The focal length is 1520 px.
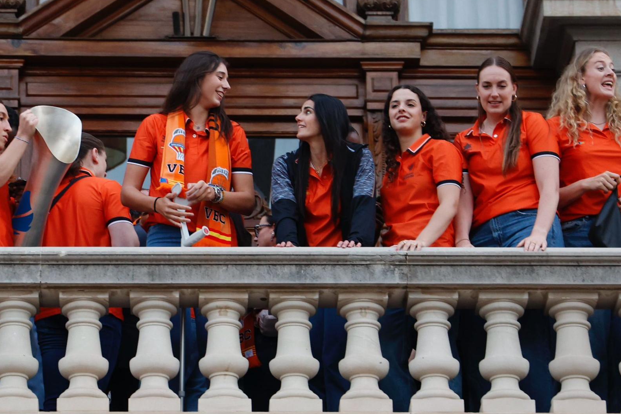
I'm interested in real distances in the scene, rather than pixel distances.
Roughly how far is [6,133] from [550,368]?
3031 millimetres

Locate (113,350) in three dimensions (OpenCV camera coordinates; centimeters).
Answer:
(-96, 70, 736)

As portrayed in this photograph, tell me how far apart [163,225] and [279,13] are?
142 inches

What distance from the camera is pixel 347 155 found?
26.3 ft

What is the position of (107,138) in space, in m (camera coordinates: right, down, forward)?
(-1.46, -0.49, 10.89)

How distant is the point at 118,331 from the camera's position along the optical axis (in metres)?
7.41

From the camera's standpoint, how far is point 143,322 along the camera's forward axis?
705cm

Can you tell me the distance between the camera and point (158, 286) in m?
7.08

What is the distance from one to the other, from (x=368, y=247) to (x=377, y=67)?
150 inches

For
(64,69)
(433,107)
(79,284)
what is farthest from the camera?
(64,69)

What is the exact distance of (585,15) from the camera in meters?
10.6

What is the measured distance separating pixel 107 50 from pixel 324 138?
10.7 feet

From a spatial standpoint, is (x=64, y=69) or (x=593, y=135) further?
(x=64, y=69)

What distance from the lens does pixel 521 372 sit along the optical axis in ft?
23.0

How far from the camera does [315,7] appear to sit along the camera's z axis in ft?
36.4

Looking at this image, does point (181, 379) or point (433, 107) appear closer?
point (181, 379)

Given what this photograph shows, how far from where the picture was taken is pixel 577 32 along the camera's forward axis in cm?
1070

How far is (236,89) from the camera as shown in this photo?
10998 millimetres

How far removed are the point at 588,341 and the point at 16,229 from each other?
2875mm

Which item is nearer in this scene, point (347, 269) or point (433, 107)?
point (347, 269)

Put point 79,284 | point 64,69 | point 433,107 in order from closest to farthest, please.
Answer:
point 79,284
point 433,107
point 64,69

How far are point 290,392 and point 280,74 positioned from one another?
455cm

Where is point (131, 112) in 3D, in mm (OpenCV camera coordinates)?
(-1282, -678, 10881)
